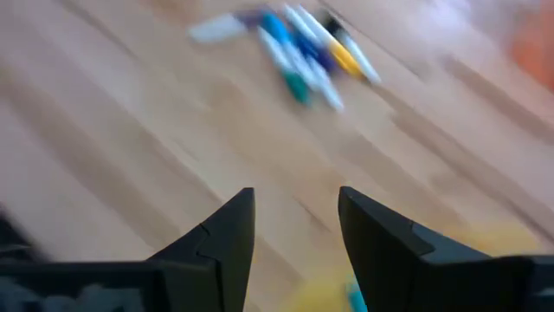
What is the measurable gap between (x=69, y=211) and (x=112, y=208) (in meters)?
0.039

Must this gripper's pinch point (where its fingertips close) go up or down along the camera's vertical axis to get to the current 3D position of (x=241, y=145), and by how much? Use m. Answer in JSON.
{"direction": "up", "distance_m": 0.029}

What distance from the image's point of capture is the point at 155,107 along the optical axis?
27.6cm

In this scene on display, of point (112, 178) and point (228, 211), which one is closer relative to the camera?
point (228, 211)

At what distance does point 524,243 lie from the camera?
9.92 inches

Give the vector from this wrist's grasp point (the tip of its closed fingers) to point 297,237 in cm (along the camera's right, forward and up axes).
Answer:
(0.9, 14.4, -5.5)

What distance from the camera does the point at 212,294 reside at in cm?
5.4

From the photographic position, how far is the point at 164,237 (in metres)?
0.252

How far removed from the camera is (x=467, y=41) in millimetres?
291

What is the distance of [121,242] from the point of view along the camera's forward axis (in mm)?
250

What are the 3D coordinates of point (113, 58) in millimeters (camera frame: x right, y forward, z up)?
(-164, 286, 99)

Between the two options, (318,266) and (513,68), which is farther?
(513,68)

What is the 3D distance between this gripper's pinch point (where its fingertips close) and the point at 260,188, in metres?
0.154

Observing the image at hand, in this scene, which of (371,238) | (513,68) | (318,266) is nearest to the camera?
(371,238)

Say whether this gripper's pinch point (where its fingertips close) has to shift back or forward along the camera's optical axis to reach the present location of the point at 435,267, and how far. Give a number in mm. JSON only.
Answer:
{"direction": "back", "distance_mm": 54}

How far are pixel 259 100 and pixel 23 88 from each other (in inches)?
9.27

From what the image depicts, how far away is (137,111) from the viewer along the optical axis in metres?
0.275

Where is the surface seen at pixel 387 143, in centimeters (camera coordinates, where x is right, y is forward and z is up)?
(10.7, 27.0, 1.2)

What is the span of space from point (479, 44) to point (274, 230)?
283mm

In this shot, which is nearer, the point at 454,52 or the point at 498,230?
the point at 498,230

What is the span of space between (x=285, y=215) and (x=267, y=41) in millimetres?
172

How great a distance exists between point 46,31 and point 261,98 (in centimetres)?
23.8

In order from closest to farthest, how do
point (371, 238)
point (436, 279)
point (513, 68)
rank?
point (436, 279), point (371, 238), point (513, 68)

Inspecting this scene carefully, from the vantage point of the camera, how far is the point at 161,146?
268 mm

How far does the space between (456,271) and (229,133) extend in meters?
0.238

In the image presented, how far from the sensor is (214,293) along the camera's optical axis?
0.181ft

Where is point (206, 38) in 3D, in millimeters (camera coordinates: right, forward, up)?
(-71, 290, 121)
